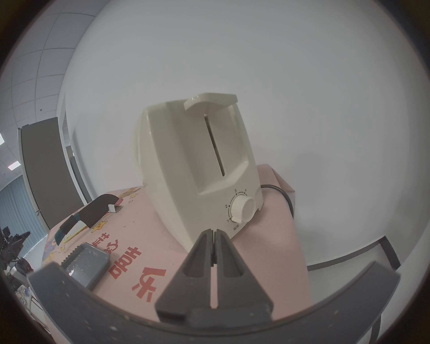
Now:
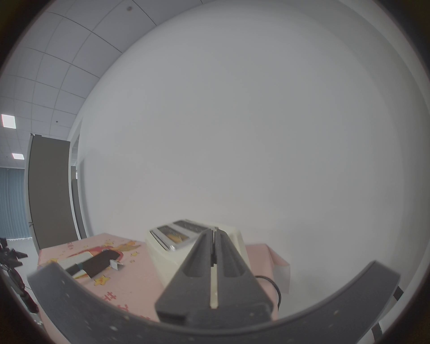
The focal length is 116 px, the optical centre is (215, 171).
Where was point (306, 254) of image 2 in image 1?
[314, 180]
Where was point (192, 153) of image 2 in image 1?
[180, 73]
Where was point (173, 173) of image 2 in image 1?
[161, 99]
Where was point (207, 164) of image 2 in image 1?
[198, 79]
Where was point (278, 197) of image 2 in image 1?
[280, 107]
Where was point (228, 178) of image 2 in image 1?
[222, 90]
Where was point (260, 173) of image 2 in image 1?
[258, 80]
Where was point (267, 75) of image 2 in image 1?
out of view
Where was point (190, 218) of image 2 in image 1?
hidden
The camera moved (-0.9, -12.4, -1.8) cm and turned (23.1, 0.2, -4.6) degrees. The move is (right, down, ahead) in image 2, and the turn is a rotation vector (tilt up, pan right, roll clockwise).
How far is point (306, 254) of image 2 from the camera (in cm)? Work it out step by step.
In image 1: (314, 180)
Lens distortion: too large to triangulate
Depth by eye ≈ 28.5 cm
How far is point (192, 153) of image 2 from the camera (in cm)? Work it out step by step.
In image 1: (180, 73)
Lens distortion: too large to triangulate
Depth by eye ≈ 43.2 cm
